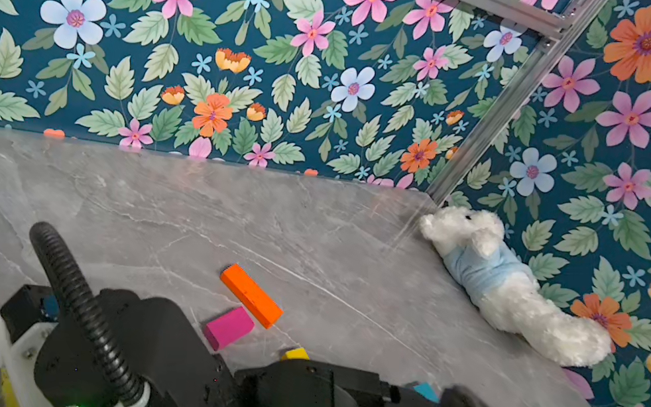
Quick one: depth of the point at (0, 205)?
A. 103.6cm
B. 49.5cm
B
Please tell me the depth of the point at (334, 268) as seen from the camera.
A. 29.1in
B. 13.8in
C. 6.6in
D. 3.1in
A
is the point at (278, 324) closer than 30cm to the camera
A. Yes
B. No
B
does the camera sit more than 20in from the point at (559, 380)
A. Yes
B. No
A
